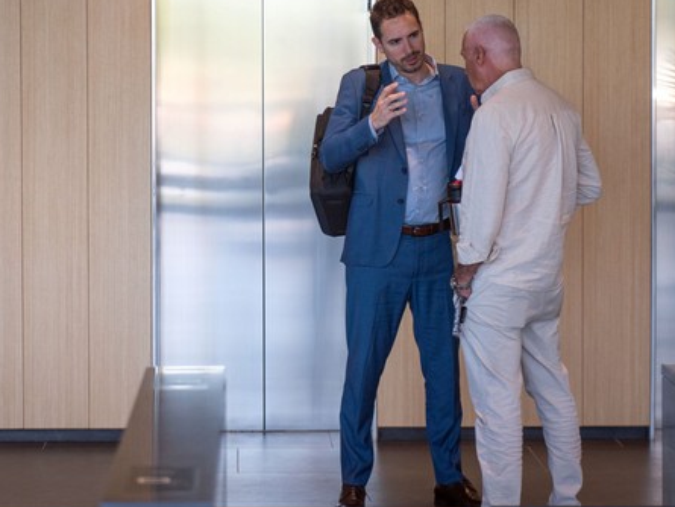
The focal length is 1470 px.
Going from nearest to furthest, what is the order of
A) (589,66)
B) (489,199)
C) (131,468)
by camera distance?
1. (131,468)
2. (489,199)
3. (589,66)

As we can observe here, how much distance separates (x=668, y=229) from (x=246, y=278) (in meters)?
1.98

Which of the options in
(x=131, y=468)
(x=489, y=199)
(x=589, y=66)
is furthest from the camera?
(x=589, y=66)

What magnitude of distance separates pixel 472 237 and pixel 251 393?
2455 mm

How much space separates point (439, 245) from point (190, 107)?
76.9 inches

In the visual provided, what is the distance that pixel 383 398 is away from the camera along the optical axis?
675cm

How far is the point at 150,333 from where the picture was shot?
6710mm

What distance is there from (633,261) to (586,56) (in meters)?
0.97

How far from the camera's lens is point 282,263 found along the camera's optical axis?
6912 millimetres

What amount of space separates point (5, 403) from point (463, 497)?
2392mm

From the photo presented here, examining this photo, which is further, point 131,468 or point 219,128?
point 219,128

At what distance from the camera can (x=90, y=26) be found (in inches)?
260

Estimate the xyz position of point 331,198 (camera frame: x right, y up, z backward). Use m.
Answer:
(-0.02, 0.20, -5.37)

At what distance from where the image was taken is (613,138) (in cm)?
673

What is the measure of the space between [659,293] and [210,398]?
4.04m

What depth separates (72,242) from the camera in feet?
21.9

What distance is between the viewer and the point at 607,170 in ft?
22.1

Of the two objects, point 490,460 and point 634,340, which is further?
point 634,340

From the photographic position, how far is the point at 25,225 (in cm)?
666

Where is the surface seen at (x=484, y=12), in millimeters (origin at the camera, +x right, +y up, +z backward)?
(666, 1087, -6633)

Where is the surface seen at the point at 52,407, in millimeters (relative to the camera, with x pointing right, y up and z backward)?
(-1301, -702, -6724)

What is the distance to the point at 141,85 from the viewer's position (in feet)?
21.7
